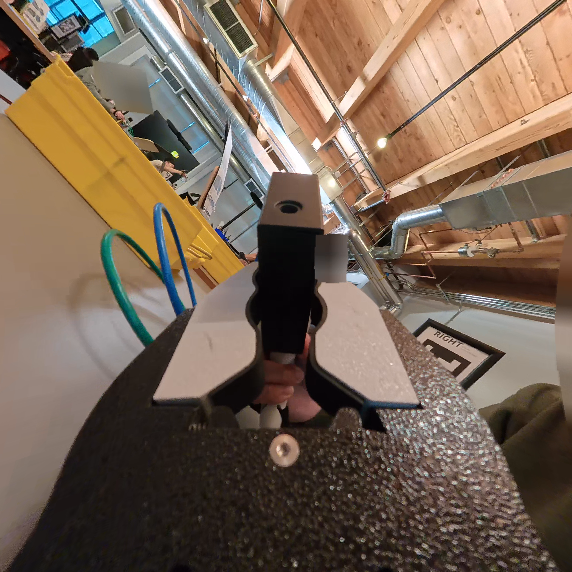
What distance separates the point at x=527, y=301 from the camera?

2742mm

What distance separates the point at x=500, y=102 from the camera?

2075mm

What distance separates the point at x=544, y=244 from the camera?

2411mm

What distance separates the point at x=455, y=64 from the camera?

2131mm

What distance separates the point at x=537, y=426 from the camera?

273mm

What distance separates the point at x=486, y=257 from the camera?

2810mm

